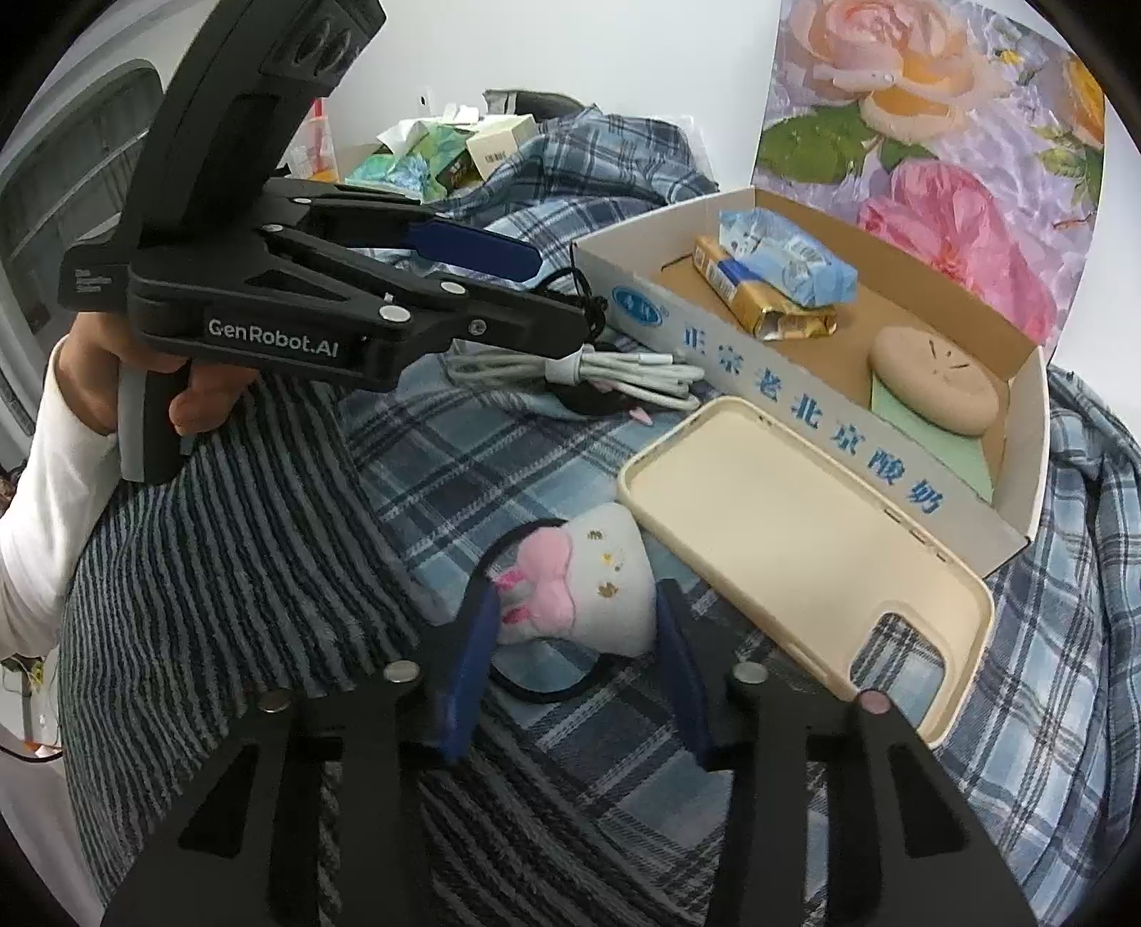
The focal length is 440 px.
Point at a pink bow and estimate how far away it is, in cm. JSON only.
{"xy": [548, 582], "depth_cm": 11.0}
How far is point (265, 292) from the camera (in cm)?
7.2
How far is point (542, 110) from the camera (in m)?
0.43
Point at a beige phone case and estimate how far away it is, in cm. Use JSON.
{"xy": [799, 541], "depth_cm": 13.4}
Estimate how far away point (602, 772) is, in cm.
9.8
